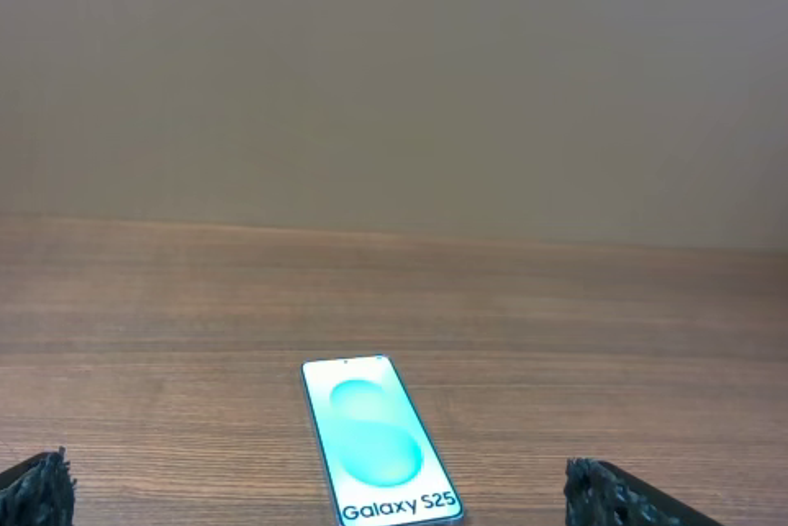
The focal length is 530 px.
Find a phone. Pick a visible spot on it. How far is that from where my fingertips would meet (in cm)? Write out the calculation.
Where the fingertips would meet: pixel (325, 484), depth: about 9.5 cm
Phone: pixel (392, 492), depth: about 29.2 cm
Ahead = object depth - fingertip depth = 29.2 - 9.5 = 19.7 cm
Right of the fingertips: about 3.5 cm
Down from the fingertips: about 7.4 cm
Total distance = sqrt(ahead^2 + right^2 + down^2) = sqrt(19.7^2 + 3.5^2 + 7.4^2) = 21.3 cm
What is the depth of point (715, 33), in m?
0.53
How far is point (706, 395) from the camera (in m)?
0.40
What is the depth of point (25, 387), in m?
0.35
